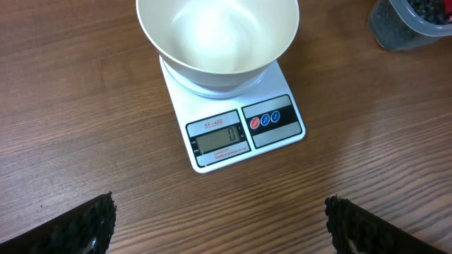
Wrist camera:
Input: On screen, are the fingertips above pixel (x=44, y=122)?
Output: Nope
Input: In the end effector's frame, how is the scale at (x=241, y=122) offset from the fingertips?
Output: 19 mm to the right, 48 mm down, 189 mm forward
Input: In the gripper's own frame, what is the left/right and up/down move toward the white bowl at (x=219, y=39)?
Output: 9 mm to the left, 45 mm up
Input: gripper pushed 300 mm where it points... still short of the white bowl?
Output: Nope
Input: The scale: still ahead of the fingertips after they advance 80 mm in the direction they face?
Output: Yep
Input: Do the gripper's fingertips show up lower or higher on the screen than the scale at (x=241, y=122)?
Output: Lower
